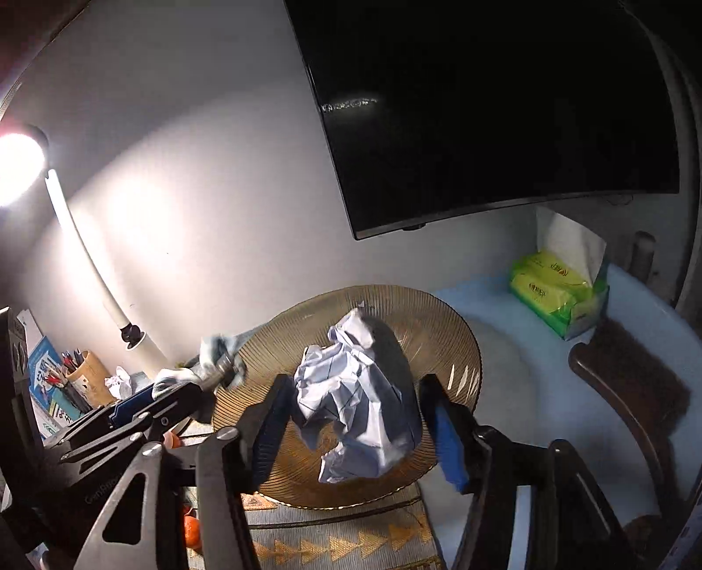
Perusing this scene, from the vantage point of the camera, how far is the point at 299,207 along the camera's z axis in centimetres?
33.4

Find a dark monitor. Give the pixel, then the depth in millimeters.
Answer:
[483,110], 189 millimeters

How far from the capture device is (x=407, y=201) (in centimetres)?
24.3

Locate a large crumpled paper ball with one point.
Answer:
(356,395)

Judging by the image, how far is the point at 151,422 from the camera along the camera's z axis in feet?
0.349

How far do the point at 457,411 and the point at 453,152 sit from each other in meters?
0.237

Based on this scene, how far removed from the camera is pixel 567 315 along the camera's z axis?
259mm

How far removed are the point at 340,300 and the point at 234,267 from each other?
16.3cm

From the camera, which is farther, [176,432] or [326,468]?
[176,432]

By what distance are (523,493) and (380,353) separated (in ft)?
0.675

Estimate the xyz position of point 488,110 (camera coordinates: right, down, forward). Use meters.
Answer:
(0.133, -0.199, 0.189)

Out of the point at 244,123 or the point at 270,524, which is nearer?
the point at 270,524

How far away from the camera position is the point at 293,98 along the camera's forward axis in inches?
9.95

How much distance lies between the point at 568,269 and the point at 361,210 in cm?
29.2

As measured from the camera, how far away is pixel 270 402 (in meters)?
0.092

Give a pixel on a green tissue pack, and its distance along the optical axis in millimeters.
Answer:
(553, 290), 283 millimeters

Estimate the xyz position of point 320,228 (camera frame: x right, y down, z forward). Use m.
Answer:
(-0.046, -0.113, 0.354)

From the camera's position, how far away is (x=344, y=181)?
227mm

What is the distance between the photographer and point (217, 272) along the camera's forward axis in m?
0.361

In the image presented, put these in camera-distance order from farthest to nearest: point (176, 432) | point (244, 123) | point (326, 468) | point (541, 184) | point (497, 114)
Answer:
point (176, 432), point (244, 123), point (541, 184), point (497, 114), point (326, 468)

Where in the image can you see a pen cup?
[88, 377]
